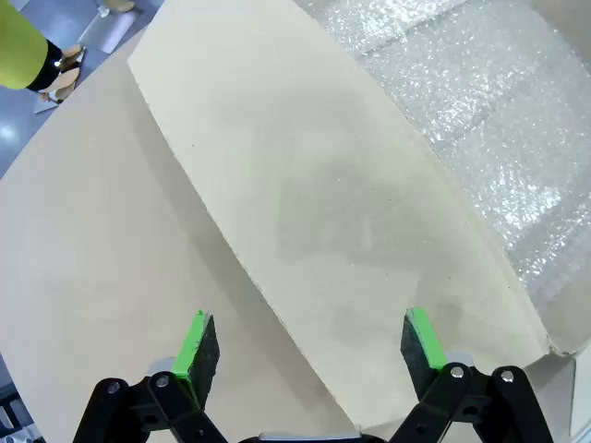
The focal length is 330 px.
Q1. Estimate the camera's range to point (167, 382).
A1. 91mm

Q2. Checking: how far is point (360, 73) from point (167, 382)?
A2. 149mm

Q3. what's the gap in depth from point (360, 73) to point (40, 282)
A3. 136mm

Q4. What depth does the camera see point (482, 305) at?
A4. 134mm

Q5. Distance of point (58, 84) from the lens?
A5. 1307mm

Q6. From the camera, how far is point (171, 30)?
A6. 206mm

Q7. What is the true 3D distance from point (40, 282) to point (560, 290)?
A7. 460mm

